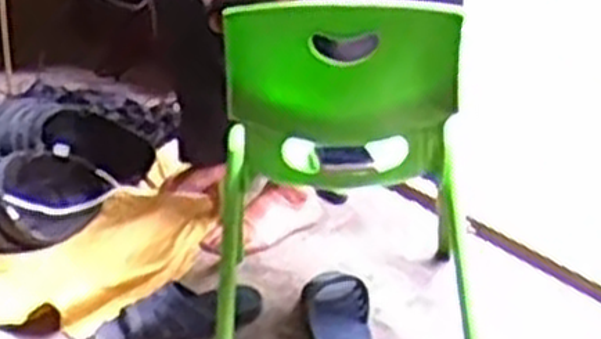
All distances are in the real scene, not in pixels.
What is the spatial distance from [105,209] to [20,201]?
0.146 m

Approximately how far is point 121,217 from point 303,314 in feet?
1.375

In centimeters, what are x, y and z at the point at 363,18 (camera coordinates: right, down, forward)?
(7.6, -18.1, 125.2)

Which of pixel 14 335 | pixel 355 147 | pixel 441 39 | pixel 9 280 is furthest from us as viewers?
pixel 9 280

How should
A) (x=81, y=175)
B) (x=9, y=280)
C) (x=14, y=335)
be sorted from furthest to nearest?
(x=81, y=175) > (x=9, y=280) > (x=14, y=335)

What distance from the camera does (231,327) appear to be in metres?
1.477

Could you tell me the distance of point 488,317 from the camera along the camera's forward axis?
1.414 meters

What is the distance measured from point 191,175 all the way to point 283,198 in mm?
266

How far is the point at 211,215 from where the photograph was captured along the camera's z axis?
1.919 meters

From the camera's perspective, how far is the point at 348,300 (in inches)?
60.56

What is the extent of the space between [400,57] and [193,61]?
2.132 ft

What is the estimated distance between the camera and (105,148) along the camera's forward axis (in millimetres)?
2027

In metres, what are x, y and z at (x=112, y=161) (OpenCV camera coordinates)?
(-0.354, -0.016, 2.024)

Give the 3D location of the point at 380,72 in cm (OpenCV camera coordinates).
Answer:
(10.0, -12.1, 130.2)

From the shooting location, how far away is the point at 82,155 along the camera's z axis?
2.014m

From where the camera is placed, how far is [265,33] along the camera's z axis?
127.8cm

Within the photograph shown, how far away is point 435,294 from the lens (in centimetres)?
161.3

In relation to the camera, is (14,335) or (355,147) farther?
(14,335)

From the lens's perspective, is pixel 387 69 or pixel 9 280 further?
pixel 9 280

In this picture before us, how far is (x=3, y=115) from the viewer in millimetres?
2011

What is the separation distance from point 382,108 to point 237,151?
21.1cm

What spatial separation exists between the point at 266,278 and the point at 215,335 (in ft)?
0.805

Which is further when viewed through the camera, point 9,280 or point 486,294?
point 9,280
